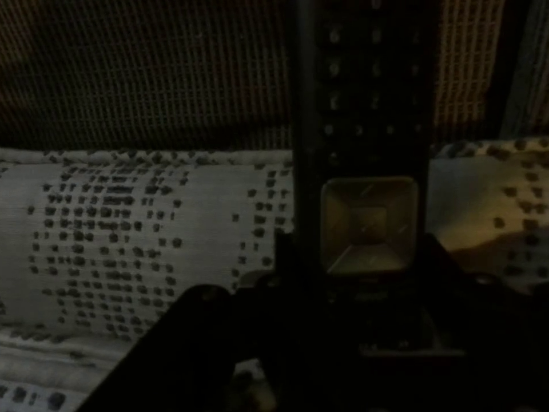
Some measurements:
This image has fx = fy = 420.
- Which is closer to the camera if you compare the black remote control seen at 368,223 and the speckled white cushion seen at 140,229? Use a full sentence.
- Of the black remote control seen at 368,223 and the speckled white cushion seen at 140,229, the shallower in depth is the black remote control.
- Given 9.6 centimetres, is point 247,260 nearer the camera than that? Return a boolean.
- false
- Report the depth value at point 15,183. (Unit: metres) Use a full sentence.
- In camera coordinates, point 15,183 has a depth of 0.238 metres.
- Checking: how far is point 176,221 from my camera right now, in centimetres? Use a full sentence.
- Point 176,221 has a depth from the camera of 20.7 centimetres.
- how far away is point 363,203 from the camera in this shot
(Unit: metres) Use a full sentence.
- The estimated depth of point 363,203 from the camera is 0.138 metres.
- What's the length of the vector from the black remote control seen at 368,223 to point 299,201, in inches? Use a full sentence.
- Taking depth into account, the black remote control seen at 368,223 and point 299,201 are 0.9 inches apart.
